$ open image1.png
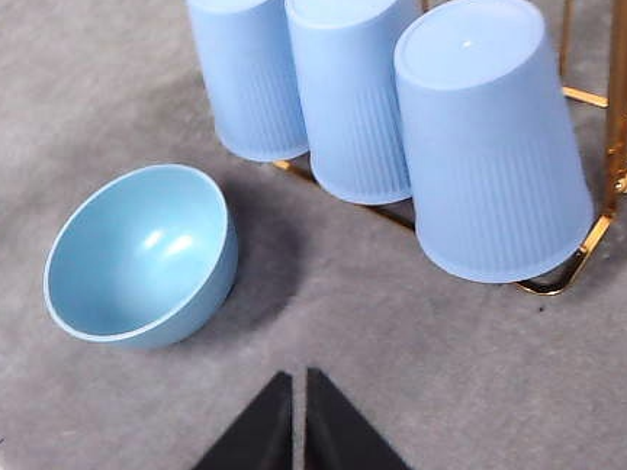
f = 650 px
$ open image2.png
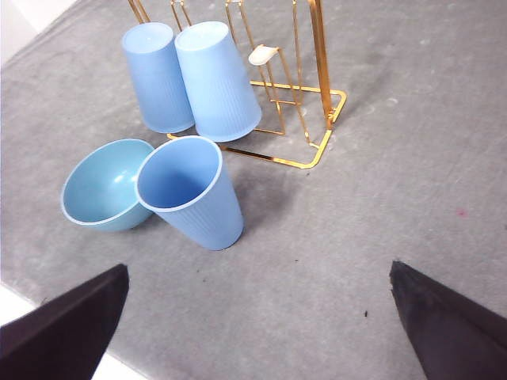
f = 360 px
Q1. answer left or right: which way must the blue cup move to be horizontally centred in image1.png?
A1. left

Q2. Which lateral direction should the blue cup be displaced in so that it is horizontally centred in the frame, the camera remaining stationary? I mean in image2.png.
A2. right

